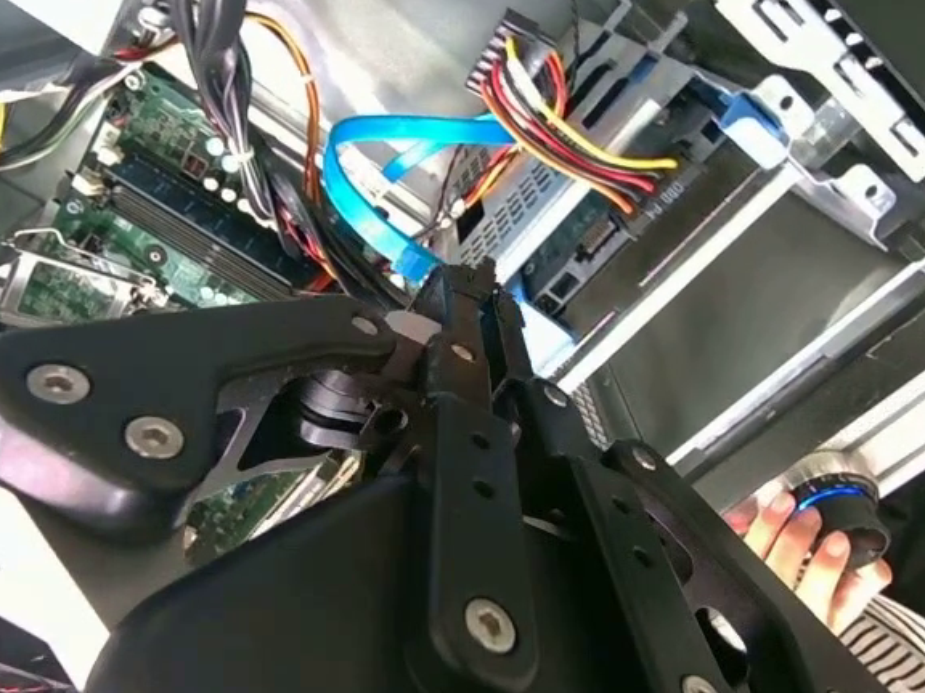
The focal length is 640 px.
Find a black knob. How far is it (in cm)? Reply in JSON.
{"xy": [843, 498], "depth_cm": 40.2}
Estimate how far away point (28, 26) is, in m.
0.185
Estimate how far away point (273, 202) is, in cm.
25.6
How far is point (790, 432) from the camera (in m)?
0.187
